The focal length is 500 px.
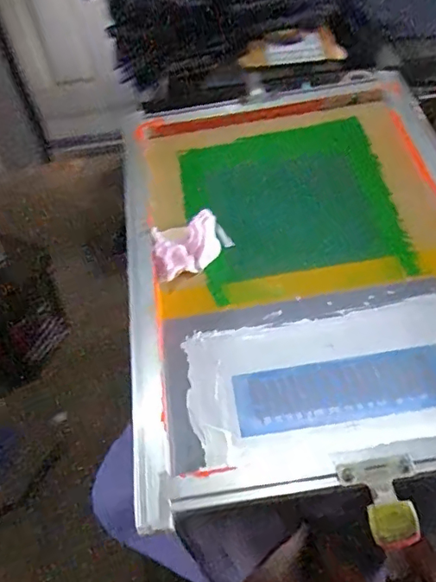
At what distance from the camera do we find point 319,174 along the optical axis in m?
0.88

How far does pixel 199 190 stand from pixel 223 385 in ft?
1.28

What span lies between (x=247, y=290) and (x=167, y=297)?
120mm

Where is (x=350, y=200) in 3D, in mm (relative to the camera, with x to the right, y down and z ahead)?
(219, -150, 842)

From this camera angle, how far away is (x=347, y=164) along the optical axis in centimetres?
85.7

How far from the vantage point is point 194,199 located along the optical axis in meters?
0.90

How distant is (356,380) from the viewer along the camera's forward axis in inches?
25.67

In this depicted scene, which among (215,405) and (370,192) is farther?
(370,192)

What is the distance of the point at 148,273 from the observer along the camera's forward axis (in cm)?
76.3

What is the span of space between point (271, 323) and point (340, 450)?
0.20 m

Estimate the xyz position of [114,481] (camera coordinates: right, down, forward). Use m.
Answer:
(-0.163, 0.299, 0.780)

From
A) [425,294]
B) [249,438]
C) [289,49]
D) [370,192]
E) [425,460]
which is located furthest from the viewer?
[289,49]

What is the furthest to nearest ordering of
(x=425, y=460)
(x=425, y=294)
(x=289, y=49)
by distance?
1. (x=289, y=49)
2. (x=425, y=294)
3. (x=425, y=460)

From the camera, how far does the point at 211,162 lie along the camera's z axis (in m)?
0.94

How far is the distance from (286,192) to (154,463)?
20.38 inches

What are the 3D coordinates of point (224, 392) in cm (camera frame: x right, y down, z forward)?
(0.9, 13.3, 66.1)

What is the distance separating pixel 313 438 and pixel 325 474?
5.0 centimetres

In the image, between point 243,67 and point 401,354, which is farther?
point 243,67

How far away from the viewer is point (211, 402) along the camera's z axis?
0.65 m

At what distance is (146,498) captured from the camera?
559mm

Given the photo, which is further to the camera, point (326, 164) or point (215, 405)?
point (326, 164)

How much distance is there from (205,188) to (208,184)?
11mm

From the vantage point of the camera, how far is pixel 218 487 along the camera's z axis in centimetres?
56.1
